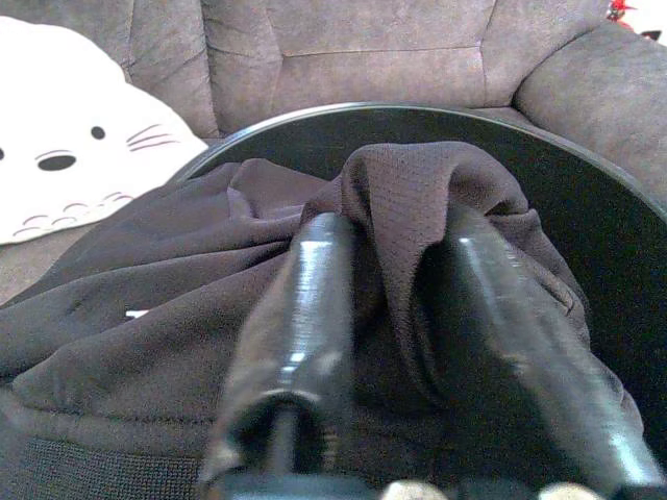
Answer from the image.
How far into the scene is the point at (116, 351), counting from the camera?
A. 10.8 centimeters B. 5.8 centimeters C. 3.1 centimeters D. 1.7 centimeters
A

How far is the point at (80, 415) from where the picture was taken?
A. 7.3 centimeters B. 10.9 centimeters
B

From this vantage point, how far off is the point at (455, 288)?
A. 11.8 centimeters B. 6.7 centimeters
B

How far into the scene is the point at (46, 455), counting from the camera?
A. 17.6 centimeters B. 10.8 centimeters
B

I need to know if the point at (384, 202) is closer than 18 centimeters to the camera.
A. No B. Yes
B

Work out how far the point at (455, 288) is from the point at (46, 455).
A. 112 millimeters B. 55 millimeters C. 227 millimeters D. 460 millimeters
A

